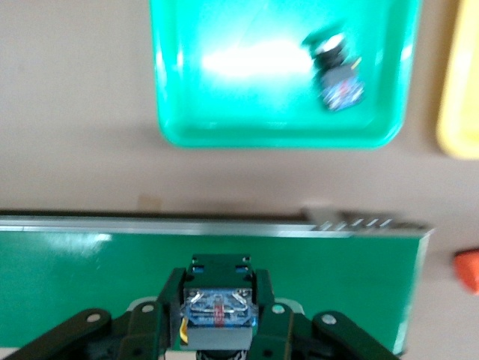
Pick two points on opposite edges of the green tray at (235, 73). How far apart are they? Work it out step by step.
Actual span ≈ 25.3 cm
Edges: (155, 73), (409, 73)
Span in the image = 409 − 155 = 254 px
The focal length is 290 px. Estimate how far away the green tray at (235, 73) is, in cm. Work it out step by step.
Depth = focal length × actual span ÷ span in the image = 290 × 25.3 ÷ 254 = 28.9 cm
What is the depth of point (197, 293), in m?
0.14
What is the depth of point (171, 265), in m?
0.30
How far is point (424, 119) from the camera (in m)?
0.32
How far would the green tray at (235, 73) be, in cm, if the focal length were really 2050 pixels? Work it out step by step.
Depth = focal length × actual span ÷ span in the image = 2050 × 25.3 ÷ 254 = 204.2 cm
